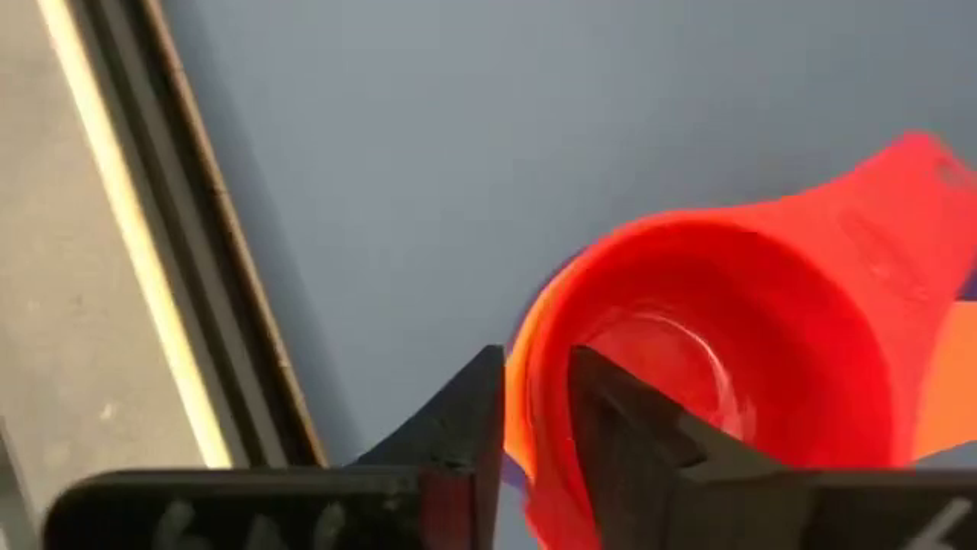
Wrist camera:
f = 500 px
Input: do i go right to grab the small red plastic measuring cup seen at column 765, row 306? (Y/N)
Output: Y
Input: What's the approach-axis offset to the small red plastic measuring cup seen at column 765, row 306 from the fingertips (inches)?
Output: about 0.6 in
